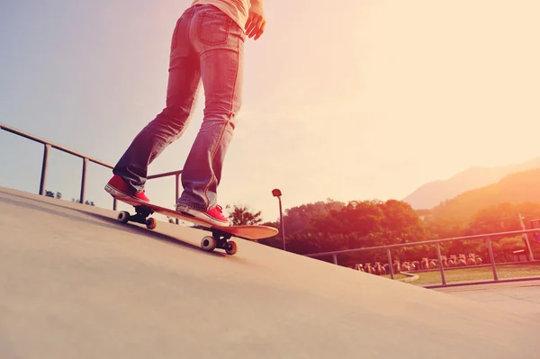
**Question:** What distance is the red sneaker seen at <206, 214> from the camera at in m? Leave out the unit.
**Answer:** 1.90

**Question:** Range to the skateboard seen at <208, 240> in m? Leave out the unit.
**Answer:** 1.96

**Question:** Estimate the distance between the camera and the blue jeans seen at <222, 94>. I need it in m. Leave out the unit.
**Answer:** 1.99

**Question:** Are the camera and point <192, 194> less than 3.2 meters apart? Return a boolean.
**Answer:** True

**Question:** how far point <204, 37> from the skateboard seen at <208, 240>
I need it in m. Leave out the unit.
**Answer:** 0.93

